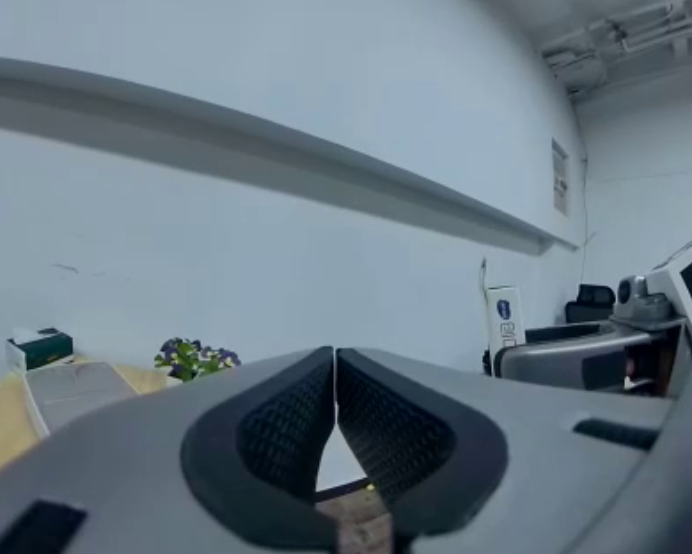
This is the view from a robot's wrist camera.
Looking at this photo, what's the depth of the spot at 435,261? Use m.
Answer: About 1.232 meters.
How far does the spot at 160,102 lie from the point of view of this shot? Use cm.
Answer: About 50.7 centimeters.
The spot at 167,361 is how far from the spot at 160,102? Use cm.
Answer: About 66.1 centimeters.
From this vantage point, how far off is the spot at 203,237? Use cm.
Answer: About 70.5 centimeters.
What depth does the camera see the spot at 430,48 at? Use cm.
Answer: About 88.3 centimeters.
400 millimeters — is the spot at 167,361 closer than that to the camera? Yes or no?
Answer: No.
